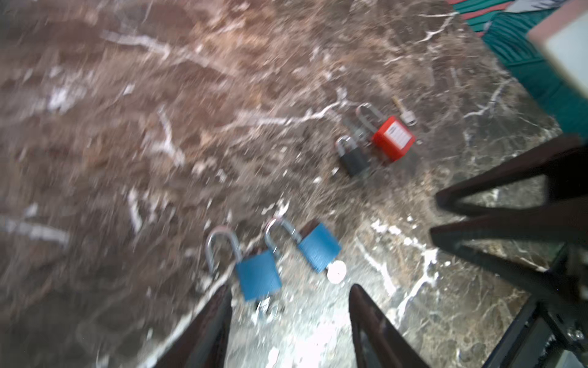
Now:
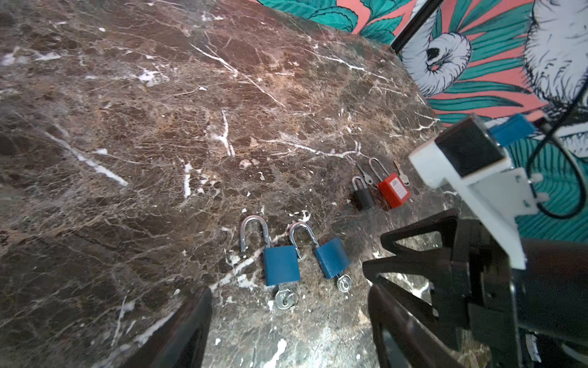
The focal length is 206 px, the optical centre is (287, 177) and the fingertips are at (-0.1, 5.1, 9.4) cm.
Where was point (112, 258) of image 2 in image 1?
[74, 321]
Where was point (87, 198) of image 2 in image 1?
[30, 269]
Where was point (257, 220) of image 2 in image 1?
[222, 234]
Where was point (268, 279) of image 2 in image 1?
[245, 295]
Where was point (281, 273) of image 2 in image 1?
[258, 286]
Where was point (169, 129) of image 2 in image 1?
[99, 158]
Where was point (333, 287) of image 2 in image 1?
[325, 279]
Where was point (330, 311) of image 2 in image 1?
[324, 305]
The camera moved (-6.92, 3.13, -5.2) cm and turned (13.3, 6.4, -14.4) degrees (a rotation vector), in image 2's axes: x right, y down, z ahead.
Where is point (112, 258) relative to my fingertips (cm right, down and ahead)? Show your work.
Same point in image 1: (74, 321)
Lens distortion: small
With the camera's turn undone = (74, 321) rotated by (-13.3, -6.4, 14.4) degrees = (-86, 351)
Shift in x = -86 - 112 = -198 px
Pixels from centre = -86 - 287 = -373 px
Depth = (focal length · move right - pixels from centre · move ahead) / shift = (206 · (-6.92) - (-373) · (-5.2)) / (-198) = (-1425.52 - 1939.6) / (-198) = -3365.12 / (-198) = 17.0 cm
Right of the camera ≈ -14.5 cm
Down from the camera ≈ 6.2 cm
From the fingertips = (right, down, depth) - fingertips = (-14.5, 6.2, 17.0) - (-0.1, 5.1, 9.4) = (-14.4, 1.1, 7.6) cm
Between the fingers? no
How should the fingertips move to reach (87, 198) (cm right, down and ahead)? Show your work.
Same point in image 1: (30, 269)
Lens distortion: small
With the camera's turn undone = (30, 269) rotated by (-13.3, -6.4, 14.4) degrees = (-105, 261)
Shift in x = -105 - 87 = -192 px
Pixels from centre = -105 - 287 = -392 px
Depth = (focal length · move right - pixels from centre · move ahead) / shift = (206 · (-6.92) - (-392) · (-5.2)) / (-192) = (-1425.52 - 2038.4) / (-192) = -3463.92 / (-192) = 18.0 cm
Right of the camera = (x - centre x) · depth / focal length = (87 - 287) · 18.0 / 206 = -17.5 cm
Down from the camera = (y - centre y) · depth / focal length = (198 - 177) · 18.0 / 206 = 1.8 cm
From the fingertips = (right, down, depth) - fingertips = (-17.5, 1.8, 18.0) - (-0.1, 5.1, 9.4) = (-17.4, -3.3, 8.6) cm
Between the fingers? no
